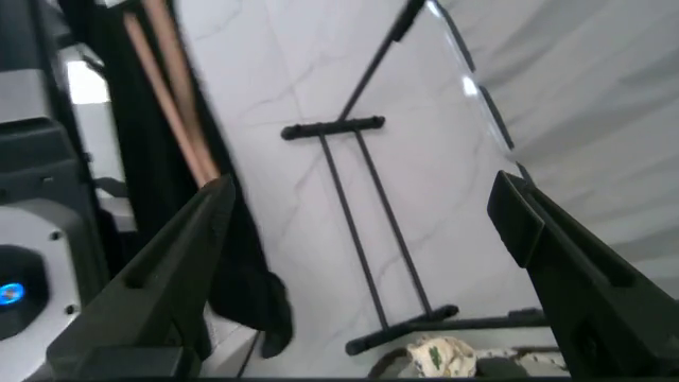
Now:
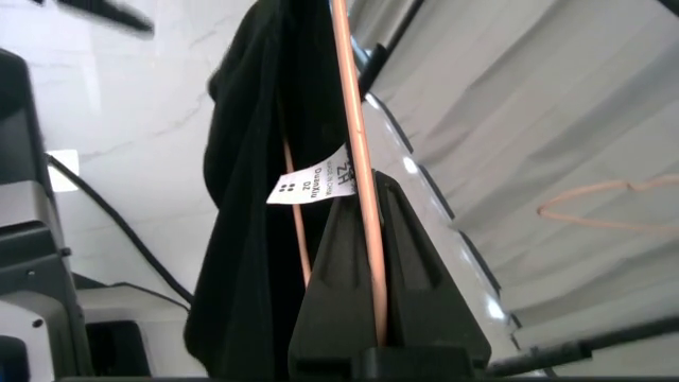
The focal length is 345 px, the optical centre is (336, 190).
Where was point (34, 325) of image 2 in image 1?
[52, 237]
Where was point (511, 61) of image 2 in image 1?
out of view
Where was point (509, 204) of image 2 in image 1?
[583, 136]
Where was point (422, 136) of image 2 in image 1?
[488, 51]
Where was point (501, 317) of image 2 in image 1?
hidden
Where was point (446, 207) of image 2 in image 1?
[505, 136]
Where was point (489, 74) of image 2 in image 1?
out of view
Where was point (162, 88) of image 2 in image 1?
out of view
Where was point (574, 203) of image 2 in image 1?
[670, 138]
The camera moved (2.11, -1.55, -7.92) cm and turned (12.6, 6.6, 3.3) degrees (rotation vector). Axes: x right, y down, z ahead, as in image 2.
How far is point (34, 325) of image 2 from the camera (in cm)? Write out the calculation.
Match in image 1: (52, 237)
Lens distortion: small
Without the rotation = (52, 237) rotated by (-12.6, -6.6, -3.3) degrees = (-39, 350)
Disparity in x = -39 − 34 = -73 px
Pixels from centre = -39 − 336 = -375 px
Depth = (focal length × move right − pixels from centre × move ahead) / disparity = (345 × 2.11 − (-375) × (-7.92)) / (-73) = (727.95 − 2970) / (-73) = -2242.05 / (-73) = 30.7 cm
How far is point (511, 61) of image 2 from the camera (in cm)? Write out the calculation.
Match in image 1: out of view, so can't triangulate
Depth ≈ 132.3 cm
